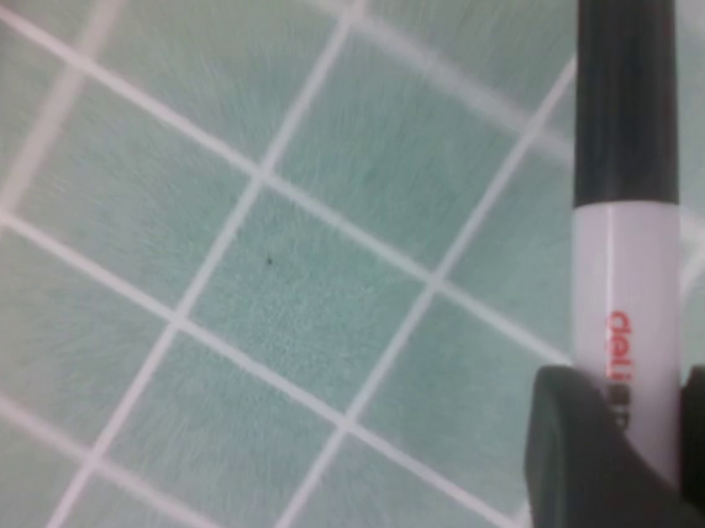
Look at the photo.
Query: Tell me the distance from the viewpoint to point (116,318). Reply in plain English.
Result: Point (116,318) is at a depth of 18.7 centimeters.
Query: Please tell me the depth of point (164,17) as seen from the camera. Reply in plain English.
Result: The scene depth at point (164,17) is 18.8 centimeters.
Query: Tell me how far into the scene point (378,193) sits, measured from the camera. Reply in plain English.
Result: As far as I can tell, point (378,193) is 18.7 centimeters from the camera.
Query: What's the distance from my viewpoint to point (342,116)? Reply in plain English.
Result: Point (342,116) sits 18.8 centimeters from the camera.
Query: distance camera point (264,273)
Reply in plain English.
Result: Along the camera's viewing axis, point (264,273) is 18.6 centimeters out.
